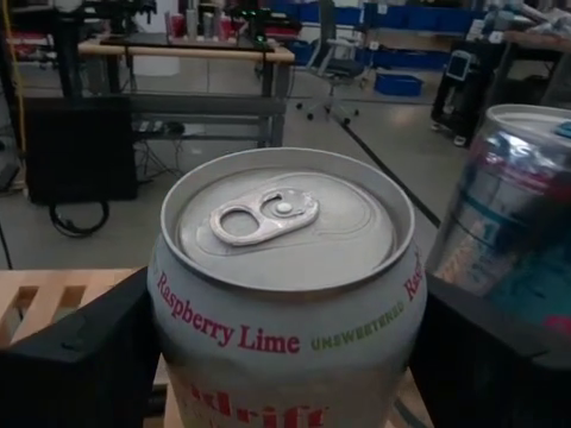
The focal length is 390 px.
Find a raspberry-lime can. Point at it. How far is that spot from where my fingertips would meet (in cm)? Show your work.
Where the fingertips would meet: pixel (285, 284), depth ≈ 11.0 cm
Raspberry-lime can: pixel (283, 297), depth ≈ 7.0 cm
Forward = object depth - fingertip depth = 7.0 - 11.0 = -4.0 cm
Right of the fingertips ≈ -0.4 cm
Down from the fingertips ≈ -0.4 cm
Total distance = √(forward² + right² + down²) = √((-4.0)² + (-0.4)² + (-0.4)²) = 4.0 cm
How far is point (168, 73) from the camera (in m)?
3.267
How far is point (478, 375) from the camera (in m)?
0.069
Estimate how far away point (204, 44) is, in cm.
228.5
